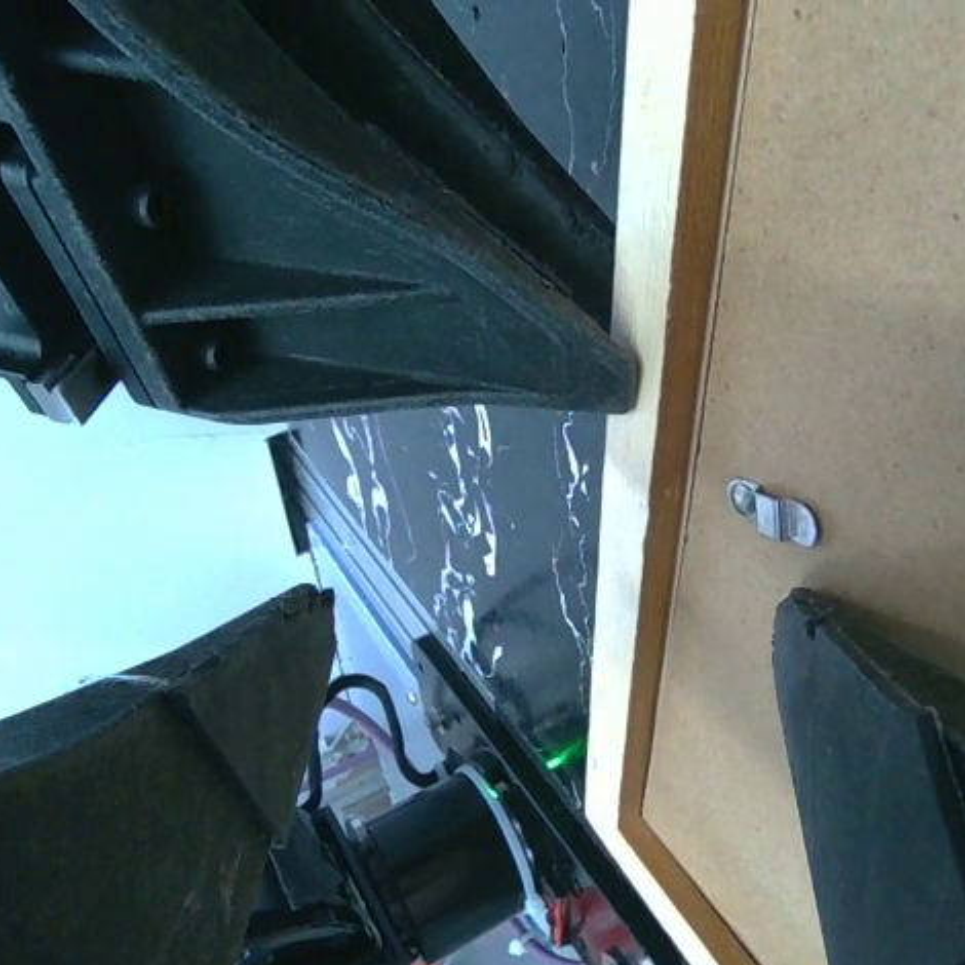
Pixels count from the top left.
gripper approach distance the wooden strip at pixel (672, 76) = 40 mm
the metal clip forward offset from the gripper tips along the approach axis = 7 mm
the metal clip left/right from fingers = right 39 mm
